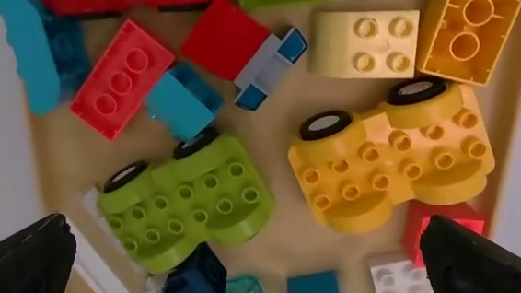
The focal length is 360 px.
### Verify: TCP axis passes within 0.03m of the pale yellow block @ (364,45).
No

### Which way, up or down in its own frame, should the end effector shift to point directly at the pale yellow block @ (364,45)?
Up

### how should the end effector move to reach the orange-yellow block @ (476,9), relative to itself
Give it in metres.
Right by 0.106m / up by 0.040m / forward by 0.095m

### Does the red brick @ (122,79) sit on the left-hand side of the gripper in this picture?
Yes

